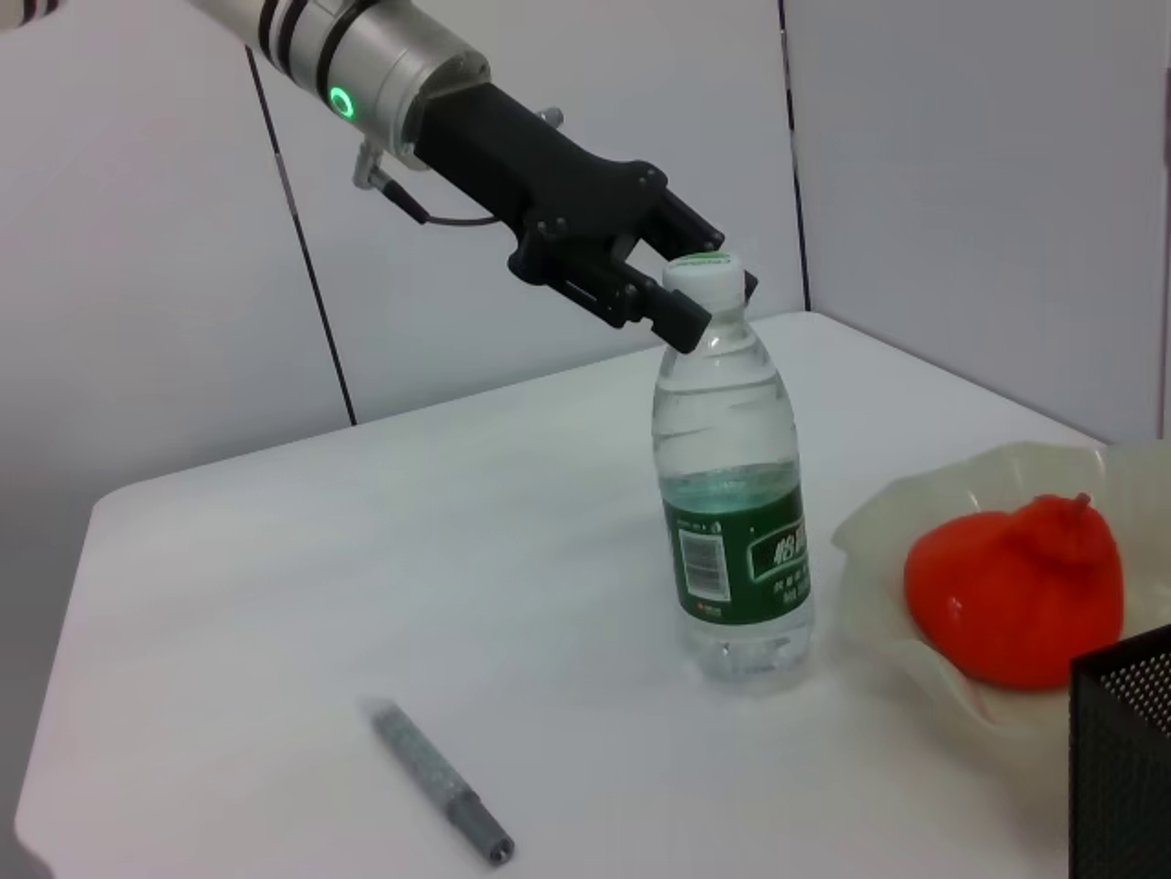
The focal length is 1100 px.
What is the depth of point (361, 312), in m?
0.855
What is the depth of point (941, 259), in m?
0.755
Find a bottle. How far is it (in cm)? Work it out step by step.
Position in the image: (725, 429)
Endpoints: (704, 256), (751, 676)
Apparent span = √((751 - 704)² + (676 - 256)²) = 423 px
Actual span ≈ 18.4 cm
Distance from the camera = focal length · actual span / apparent span = 1100 · 18.4 / 423 = 47.8 cm
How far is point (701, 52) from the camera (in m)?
0.856
